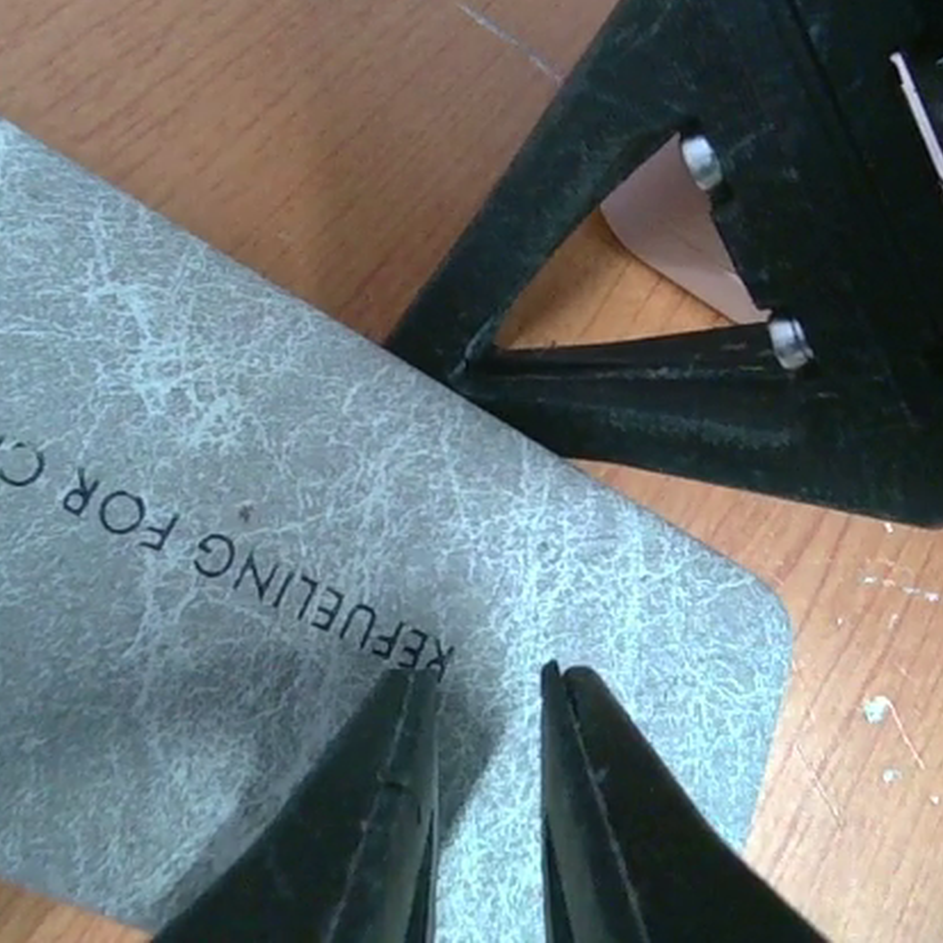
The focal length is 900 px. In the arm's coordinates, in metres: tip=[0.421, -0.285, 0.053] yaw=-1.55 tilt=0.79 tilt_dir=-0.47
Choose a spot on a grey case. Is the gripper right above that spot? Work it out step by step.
Grey case: pixel (103, 519)
Going straight down, the gripper lands at: (466, 720)
Error right in the picture ≈ -0.040 m
Error up in the picture ≈ 0.021 m
Picture right, in the arm's axes = (cos(yaw), sin(yaw)) = (cos(-1.55), sin(-1.55)) = (0.021, -1.000)
Picture up, in the arm's axes = (-sin(yaw), cos(yaw)) = (1.000, 0.021)
Move = error right × picture right + error up × picture up = -0.040 × (0.021, -1.000) + 0.021 × (1.000, 0.021) = (0.020, 0.040) m
Goal = tip + move = (0.421, -0.285) + (0.020, 0.040) = (0.441, -0.245) m
Length of the move = √(0.020² + 0.040²) = 0.045 m
Lined up (within 0.02 m)? 0.045 ≥ 0.02, so no
